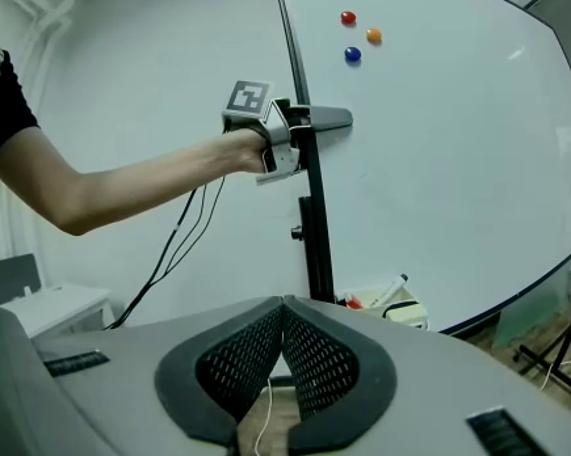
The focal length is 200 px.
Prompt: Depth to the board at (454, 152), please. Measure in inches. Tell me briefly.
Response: Close to 11.0 inches.

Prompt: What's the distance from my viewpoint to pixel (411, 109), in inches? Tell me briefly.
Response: Around 10.6 inches.

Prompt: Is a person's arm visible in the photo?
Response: Yes, a bare forearm reaches in from the left.

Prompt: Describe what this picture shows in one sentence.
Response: A gripper's dark, perforated jaws point toward a large whiteboard with three coloured magnets, while a person's arm reaches in from the left holding a device with a black-and-white marker on it.

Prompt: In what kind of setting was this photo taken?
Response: It was taken indoors, in a room with pale walls and a large whiteboard.

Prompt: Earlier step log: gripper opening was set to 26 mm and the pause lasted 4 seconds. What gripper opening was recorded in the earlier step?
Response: 26 mm

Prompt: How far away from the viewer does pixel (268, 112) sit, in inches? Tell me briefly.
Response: About 9.0 inches.

